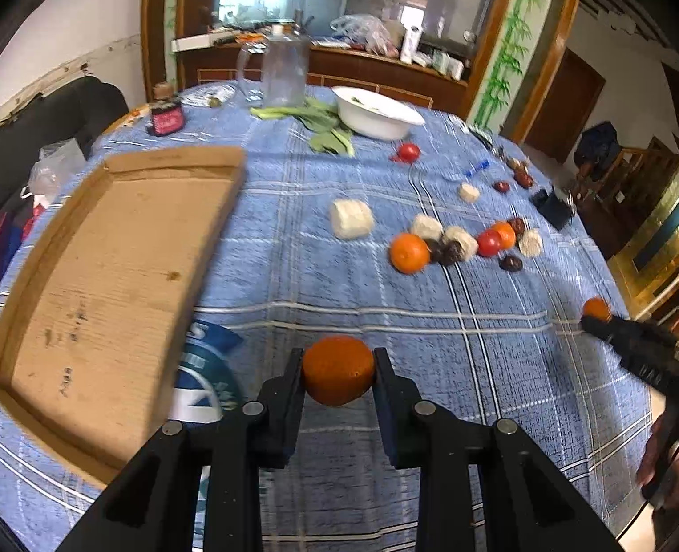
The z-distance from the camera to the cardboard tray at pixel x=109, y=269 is 7 inches.
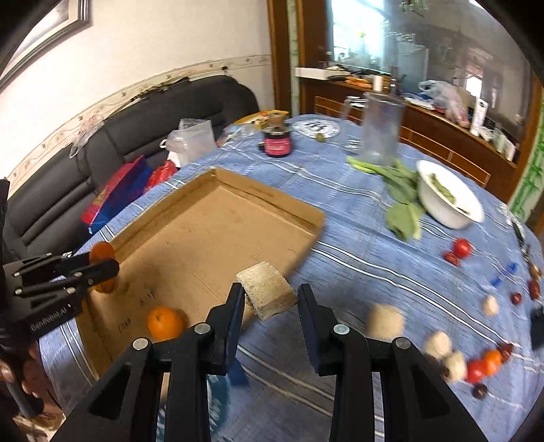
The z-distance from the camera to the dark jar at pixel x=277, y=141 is 15 inches.
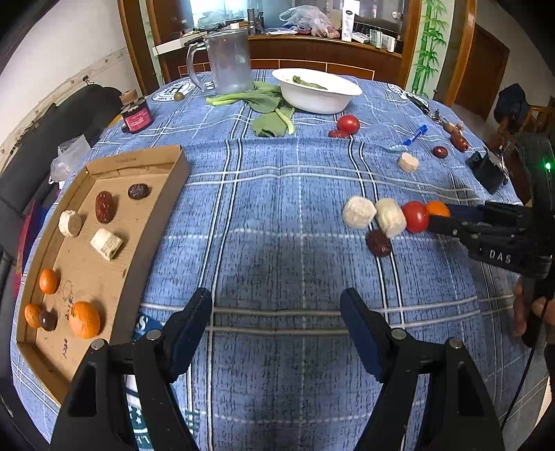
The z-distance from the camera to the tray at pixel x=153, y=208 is 6 inches.
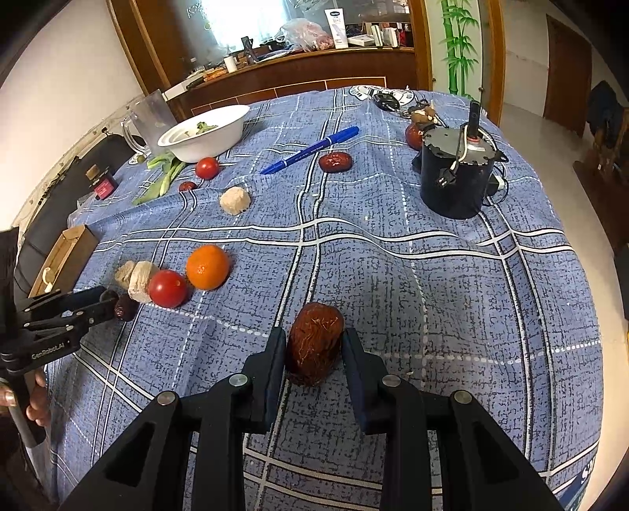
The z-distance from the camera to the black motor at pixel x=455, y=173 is 5 inches.
